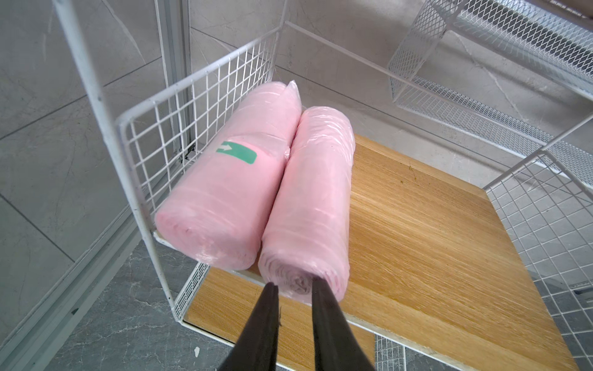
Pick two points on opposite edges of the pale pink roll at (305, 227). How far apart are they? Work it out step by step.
Real size ≈ 12.8 cm
Opposite edges: (302, 301), (310, 108)
Size in the image = √((310 − 302)² + (301 − 108)²) = 193 px
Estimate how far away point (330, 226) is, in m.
0.097
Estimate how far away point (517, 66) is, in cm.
31.8
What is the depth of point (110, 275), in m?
0.298
